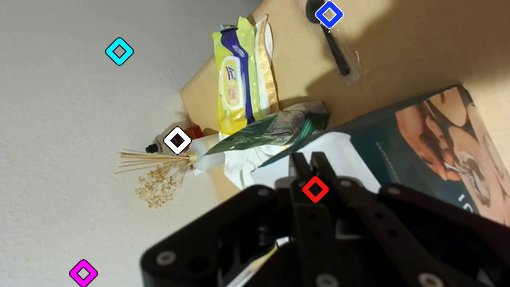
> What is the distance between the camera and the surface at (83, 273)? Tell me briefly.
Looks like 58.3 cm.
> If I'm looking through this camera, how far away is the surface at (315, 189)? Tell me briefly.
Maybe 12.5 cm.
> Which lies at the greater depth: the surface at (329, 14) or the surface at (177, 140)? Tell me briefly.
The surface at (177, 140) is the more distant one.
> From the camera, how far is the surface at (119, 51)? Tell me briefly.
The camera is 76.1 cm from the surface at (119, 51).
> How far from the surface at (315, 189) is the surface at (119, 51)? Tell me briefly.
78.5 cm
